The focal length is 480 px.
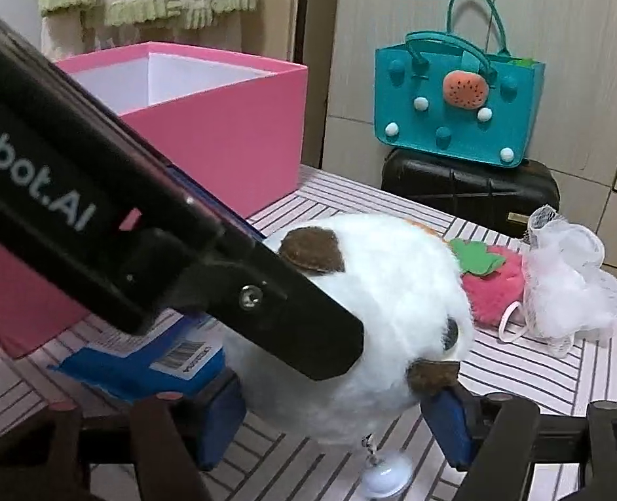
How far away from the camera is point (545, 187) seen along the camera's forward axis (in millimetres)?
850

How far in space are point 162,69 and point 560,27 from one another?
2.697 feet

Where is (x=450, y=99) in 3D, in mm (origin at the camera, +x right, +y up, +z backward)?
(249, 270, -814)

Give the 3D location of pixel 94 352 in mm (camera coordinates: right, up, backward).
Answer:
(-103, -48, -215)

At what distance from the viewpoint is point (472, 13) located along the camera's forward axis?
0.915 metres

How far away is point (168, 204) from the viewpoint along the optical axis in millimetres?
62

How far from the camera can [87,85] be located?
0.419 m

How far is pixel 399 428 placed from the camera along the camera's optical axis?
0.715 feet

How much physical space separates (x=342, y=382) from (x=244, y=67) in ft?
1.159

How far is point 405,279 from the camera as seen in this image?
12.4 centimetres

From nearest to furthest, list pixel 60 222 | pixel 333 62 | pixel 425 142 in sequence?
pixel 60 222 → pixel 425 142 → pixel 333 62

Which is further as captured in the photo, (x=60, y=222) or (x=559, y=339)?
(x=559, y=339)

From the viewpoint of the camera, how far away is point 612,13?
781mm

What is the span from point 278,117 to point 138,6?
0.780 metres

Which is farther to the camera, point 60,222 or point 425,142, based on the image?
point 425,142

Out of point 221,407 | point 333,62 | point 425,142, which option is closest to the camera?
point 221,407

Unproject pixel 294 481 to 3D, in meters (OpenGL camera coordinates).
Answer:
(-0.007, -0.097, -0.190)

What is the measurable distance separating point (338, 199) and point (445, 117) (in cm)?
53.8

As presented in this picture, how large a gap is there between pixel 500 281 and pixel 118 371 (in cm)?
21.8

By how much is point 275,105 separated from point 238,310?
0.291m

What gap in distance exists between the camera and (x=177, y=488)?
6.3 cm

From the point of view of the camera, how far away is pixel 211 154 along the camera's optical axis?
0.318m

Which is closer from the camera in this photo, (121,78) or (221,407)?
(221,407)
